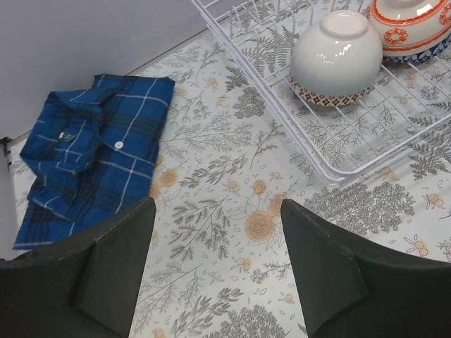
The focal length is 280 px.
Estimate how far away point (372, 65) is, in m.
0.34
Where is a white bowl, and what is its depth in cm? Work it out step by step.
Position in the image: (337, 54)
Edges: (291, 53), (381, 53)
Size in the image = 381 - 291 = 90 px
Actual size ≈ 10.9 cm
Depth = focal length × actual size / size in the image = 280 × 10.9 / 90 = 33.9 cm
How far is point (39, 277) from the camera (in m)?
0.06
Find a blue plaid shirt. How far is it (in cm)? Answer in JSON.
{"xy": [89, 151], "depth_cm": 44.0}
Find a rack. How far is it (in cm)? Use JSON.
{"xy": [348, 140], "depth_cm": 38.2}
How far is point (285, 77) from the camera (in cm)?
44.3
